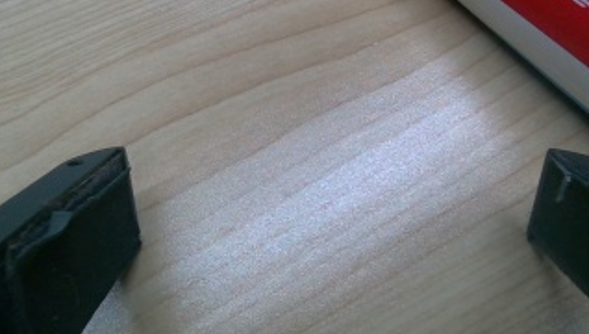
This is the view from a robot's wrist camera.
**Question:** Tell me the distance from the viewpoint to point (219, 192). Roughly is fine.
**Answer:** 103 millimetres

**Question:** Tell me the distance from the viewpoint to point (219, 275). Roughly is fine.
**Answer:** 95 millimetres

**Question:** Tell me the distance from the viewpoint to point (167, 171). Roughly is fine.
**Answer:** 105 millimetres

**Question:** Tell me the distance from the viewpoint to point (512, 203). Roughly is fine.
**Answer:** 101 millimetres

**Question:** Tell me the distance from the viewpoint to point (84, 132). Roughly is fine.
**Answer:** 110 millimetres

